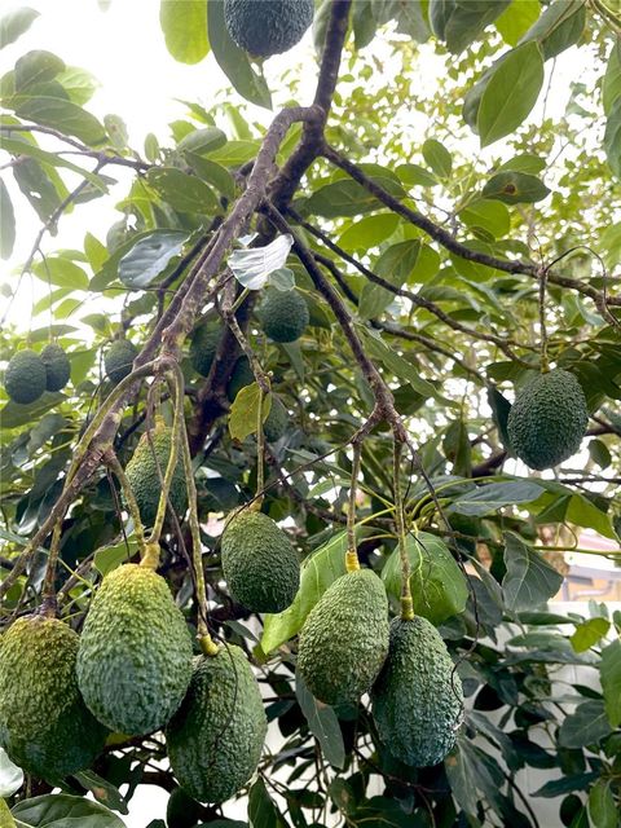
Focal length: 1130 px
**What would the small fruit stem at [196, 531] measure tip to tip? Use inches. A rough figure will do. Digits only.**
7

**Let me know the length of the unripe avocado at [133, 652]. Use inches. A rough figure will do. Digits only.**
4

